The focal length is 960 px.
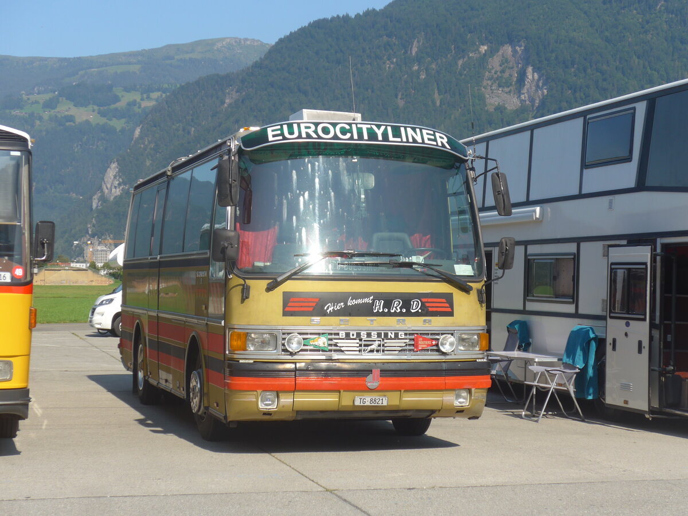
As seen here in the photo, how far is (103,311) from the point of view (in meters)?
28.2

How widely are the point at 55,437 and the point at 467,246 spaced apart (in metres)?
4.70

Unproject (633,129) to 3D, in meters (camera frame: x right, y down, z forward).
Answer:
(3.56, -1.58, 11.84)

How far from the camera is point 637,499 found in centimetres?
733

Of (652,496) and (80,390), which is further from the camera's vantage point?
(80,390)

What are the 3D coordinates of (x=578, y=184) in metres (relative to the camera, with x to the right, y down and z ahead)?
(3.14, -0.98, 12.87)

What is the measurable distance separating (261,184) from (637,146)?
5.18 m

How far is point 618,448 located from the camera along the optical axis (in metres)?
9.95

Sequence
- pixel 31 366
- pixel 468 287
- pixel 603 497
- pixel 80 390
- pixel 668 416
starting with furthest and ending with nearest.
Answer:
pixel 31 366 → pixel 80 390 → pixel 668 416 → pixel 468 287 → pixel 603 497

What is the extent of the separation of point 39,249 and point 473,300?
4054mm

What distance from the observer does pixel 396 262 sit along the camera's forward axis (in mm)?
9008

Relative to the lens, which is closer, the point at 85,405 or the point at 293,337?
the point at 293,337

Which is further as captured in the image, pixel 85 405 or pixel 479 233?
pixel 85 405

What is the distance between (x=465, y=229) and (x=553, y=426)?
347 centimetres

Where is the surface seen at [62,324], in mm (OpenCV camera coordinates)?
(-10859, 2574, 37031)

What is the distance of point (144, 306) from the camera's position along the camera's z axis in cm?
1301

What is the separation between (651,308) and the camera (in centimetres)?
1123

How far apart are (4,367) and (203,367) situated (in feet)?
6.79

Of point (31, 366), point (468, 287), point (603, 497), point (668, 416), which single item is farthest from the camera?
point (31, 366)

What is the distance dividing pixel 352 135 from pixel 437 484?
135 inches

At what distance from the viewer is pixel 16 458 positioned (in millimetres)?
8719

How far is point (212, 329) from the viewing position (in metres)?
9.26

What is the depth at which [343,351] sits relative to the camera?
8.80 metres
